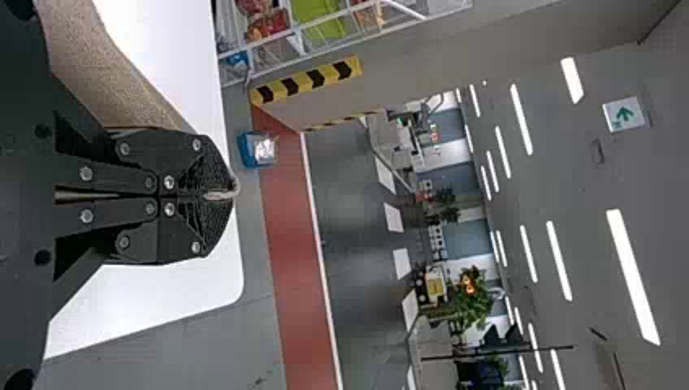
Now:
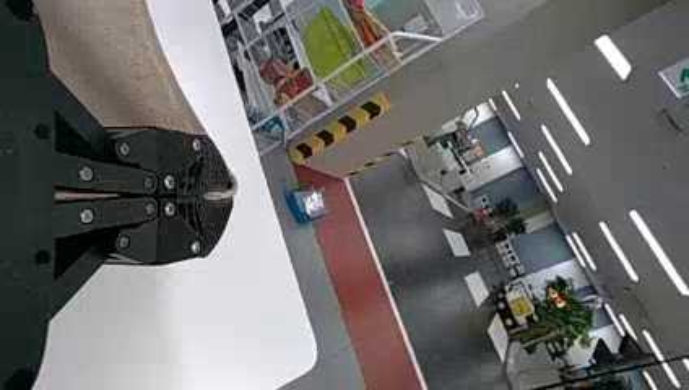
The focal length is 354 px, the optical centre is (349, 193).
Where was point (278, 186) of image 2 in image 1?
[232, 124]
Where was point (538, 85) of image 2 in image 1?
[503, 88]
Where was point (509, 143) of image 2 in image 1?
[463, 136]
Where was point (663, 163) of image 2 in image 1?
[584, 185]
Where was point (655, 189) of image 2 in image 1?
[572, 207]
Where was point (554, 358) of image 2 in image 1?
[452, 335]
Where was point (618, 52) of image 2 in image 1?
[576, 76]
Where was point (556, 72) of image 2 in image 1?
[521, 79]
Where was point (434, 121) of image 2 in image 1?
[401, 96]
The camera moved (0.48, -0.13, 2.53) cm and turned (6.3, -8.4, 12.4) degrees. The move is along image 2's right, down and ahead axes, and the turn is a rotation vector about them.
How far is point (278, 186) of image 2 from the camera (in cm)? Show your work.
Same point in image 1: (232, 124)
Lens distortion: small
Without the rotation = (232, 124) rotated by (-6.3, 8.4, -12.4) degrees = (281, 185)
Shift in x = 281 - 278 = 3 px, too small to triangulate
Estimated depth: about 225.4 cm
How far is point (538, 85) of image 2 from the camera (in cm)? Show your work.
Same point in image 1: (503, 88)
Lens distortion: small
Without the rotation = (503, 88) rotated by (-6.3, 8.4, -12.4) degrees = (539, 86)
Shift in x = 539 - 538 = 1 px, too small to triangulate
Estimated depth: about 673.7 cm
